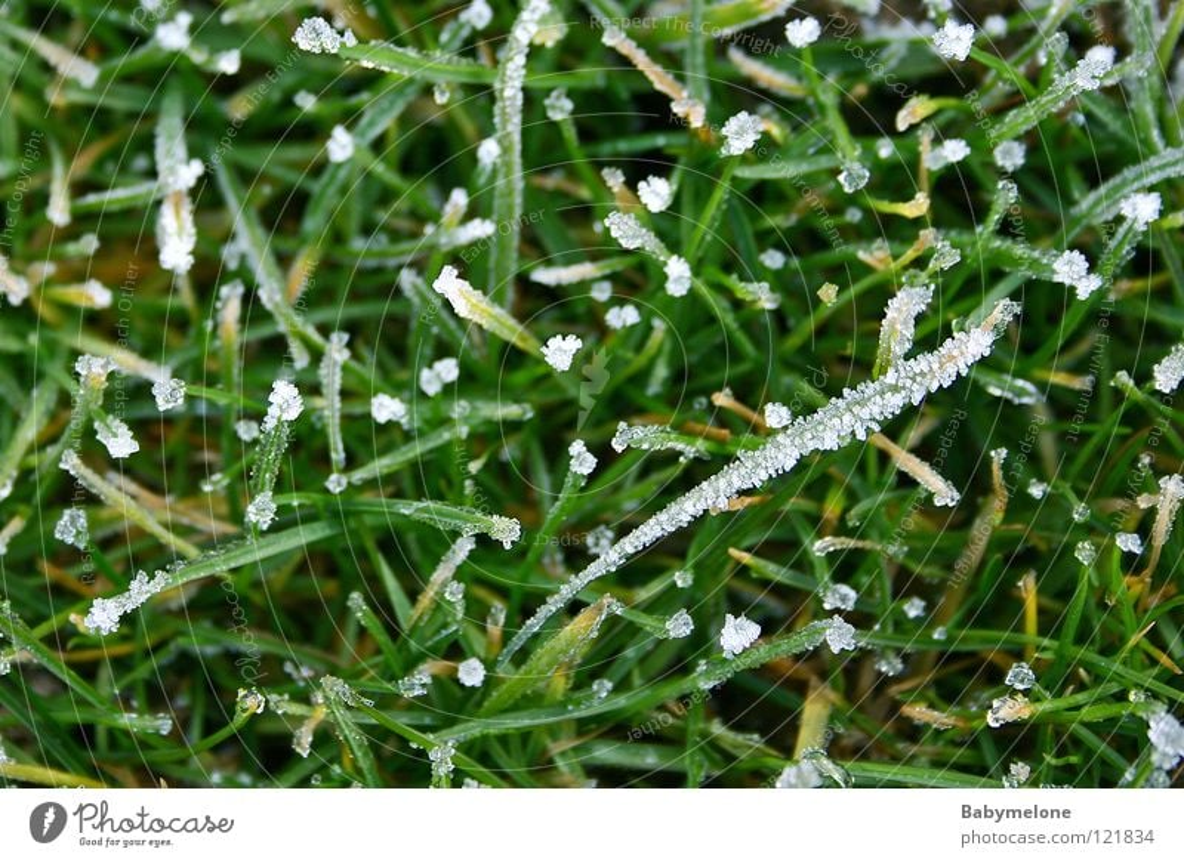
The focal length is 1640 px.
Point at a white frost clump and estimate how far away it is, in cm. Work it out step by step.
Pixel: (123, 602)
Edges: (88, 627), (166, 574)
Apparent size = √((166 − 88)² + (627 − 574)²) = 94 px
Real size ≈ 1.0 cm
Depth = focal length × real size / apparent size = 1640 × 1.0 / 94 = 17.4 cm
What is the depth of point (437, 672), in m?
0.173
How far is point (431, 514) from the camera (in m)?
0.174
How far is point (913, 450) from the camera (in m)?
0.177
